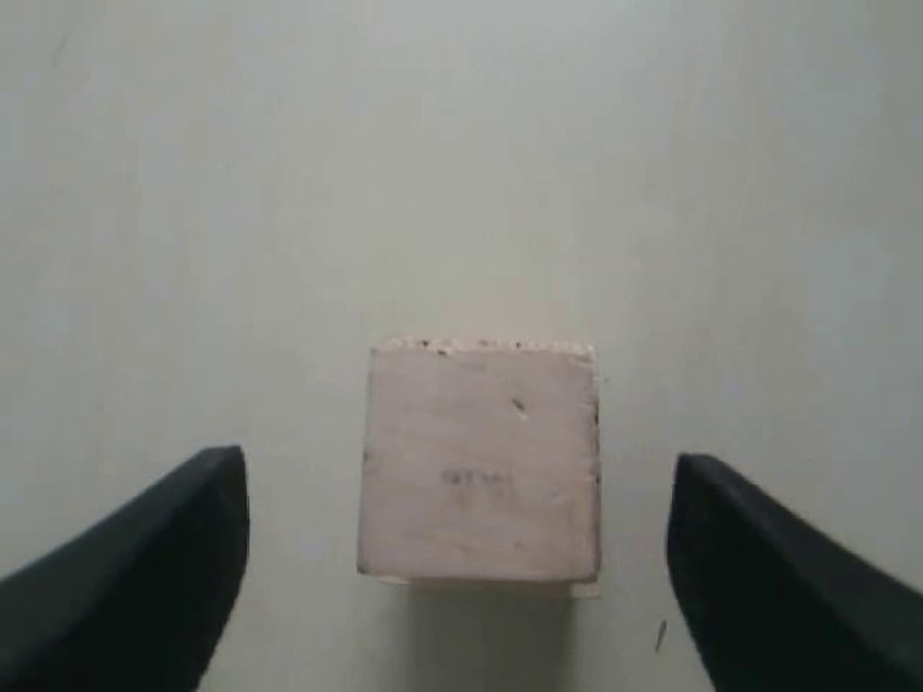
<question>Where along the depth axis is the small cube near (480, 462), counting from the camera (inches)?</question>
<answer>4.8</answer>
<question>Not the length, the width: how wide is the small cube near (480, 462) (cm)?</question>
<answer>4.1</answer>
